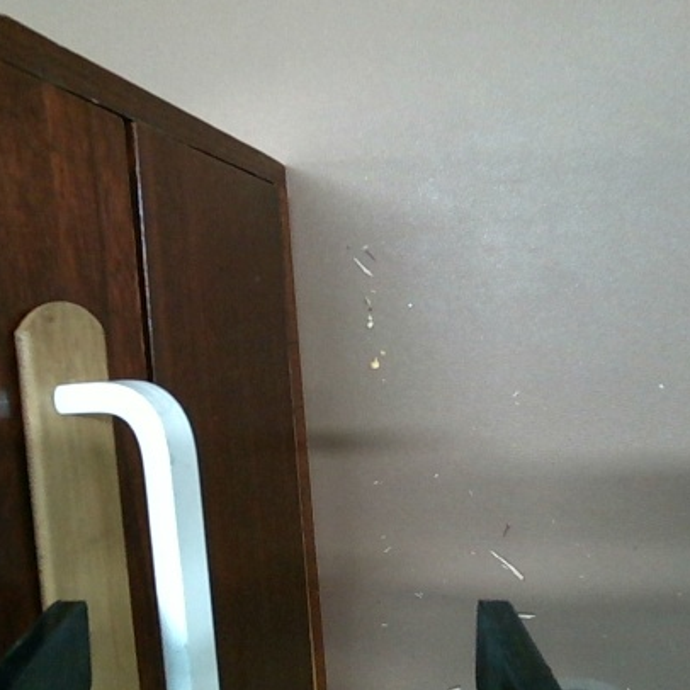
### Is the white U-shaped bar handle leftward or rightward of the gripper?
Left.

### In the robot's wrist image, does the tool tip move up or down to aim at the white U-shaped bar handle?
Up.

